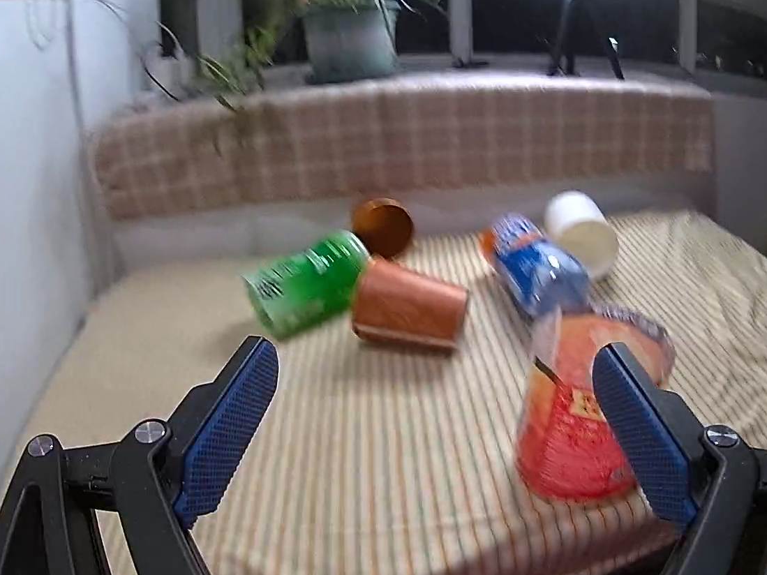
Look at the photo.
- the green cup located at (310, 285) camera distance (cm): 37.1
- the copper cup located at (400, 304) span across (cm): 5.8
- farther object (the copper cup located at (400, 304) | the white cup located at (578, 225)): white cup
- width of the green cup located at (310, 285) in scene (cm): 6.6
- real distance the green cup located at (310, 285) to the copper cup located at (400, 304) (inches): 3.7
